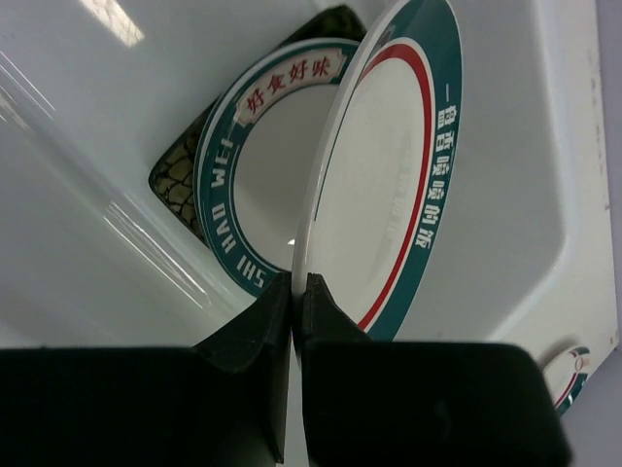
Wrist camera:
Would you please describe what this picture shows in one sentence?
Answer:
A dark gripper holds a round plate with a green rim and Chinese lettering above a pale container, where a similar round plate rests on a dark, stone-patterned square piece.
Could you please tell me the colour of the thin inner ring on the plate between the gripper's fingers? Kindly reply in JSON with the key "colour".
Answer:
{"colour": "red"}
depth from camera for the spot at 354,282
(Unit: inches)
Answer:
About 8.4in
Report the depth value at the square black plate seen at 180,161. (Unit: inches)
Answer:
About 9.6in
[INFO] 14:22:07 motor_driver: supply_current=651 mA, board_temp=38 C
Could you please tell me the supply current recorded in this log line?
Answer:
The recorded supply current is 651 mA.
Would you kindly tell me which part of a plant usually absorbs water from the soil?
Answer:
The roots usually absorb water from the soil.
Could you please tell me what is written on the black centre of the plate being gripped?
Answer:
Its centre is white and has no writing.
